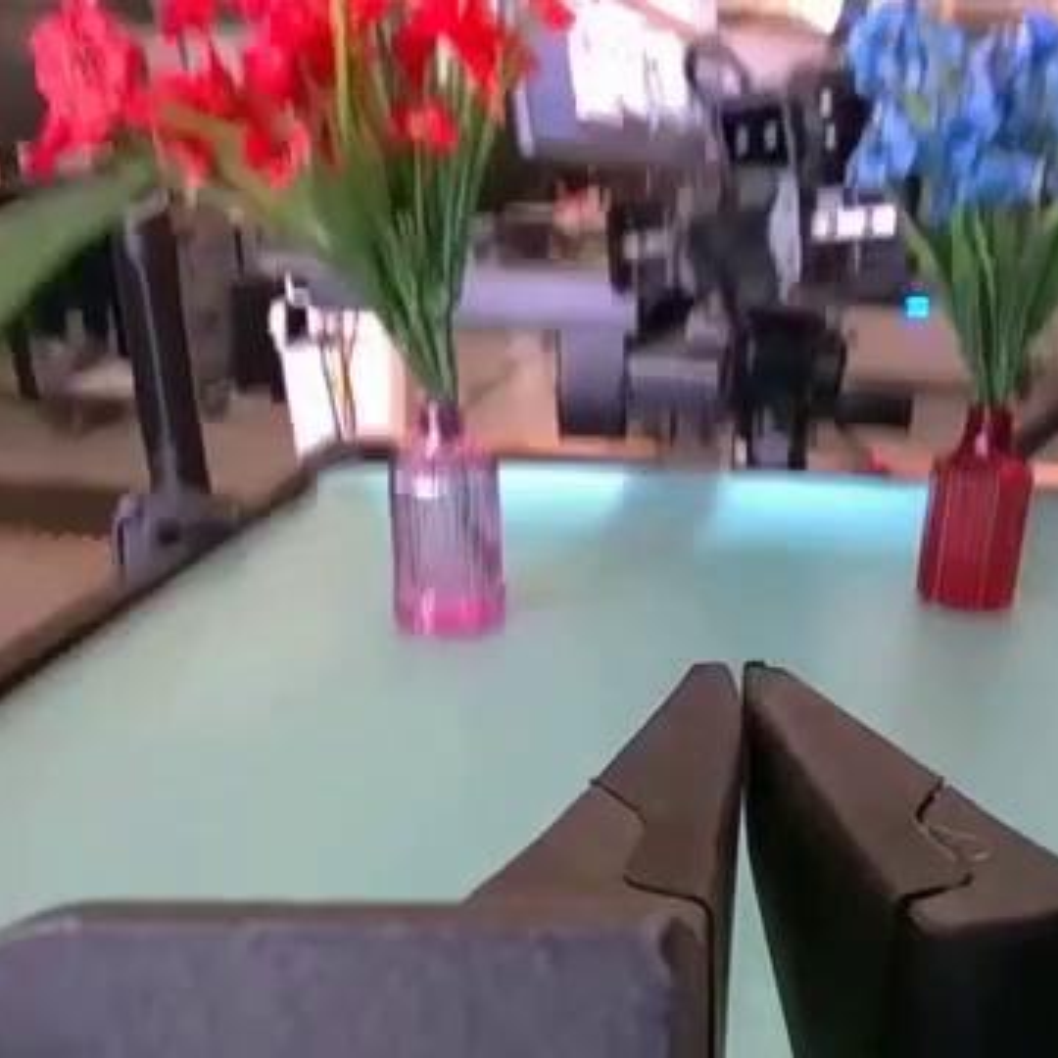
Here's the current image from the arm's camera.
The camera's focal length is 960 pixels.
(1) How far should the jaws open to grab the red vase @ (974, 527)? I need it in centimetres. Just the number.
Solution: 5.7
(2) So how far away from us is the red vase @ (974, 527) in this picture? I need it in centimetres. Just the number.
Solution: 55.9
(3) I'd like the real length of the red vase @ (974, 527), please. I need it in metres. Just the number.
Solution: 0.121
